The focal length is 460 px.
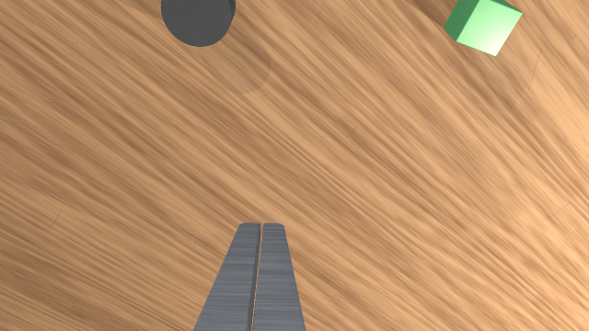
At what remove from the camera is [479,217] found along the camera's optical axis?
0.361 metres

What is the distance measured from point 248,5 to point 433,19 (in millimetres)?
111

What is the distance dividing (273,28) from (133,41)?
0.088 m

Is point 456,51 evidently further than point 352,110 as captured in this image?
No

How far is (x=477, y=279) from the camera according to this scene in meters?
0.401

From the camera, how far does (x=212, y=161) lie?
33.3cm

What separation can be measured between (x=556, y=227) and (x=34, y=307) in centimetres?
46.2

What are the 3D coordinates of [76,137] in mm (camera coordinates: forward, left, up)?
(322, 154, 20)

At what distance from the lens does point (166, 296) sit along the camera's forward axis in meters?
0.415

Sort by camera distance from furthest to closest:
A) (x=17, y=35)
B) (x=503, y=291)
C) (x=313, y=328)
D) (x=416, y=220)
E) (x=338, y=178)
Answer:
(x=313, y=328) → (x=503, y=291) → (x=416, y=220) → (x=338, y=178) → (x=17, y=35)

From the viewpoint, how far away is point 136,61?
0.954 feet

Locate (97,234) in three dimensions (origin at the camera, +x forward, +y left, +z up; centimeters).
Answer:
(37.4, 16.1, -5.7)

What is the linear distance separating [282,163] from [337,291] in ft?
0.476

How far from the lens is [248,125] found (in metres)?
0.316

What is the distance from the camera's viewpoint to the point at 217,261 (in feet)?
1.279

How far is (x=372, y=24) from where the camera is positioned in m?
0.277
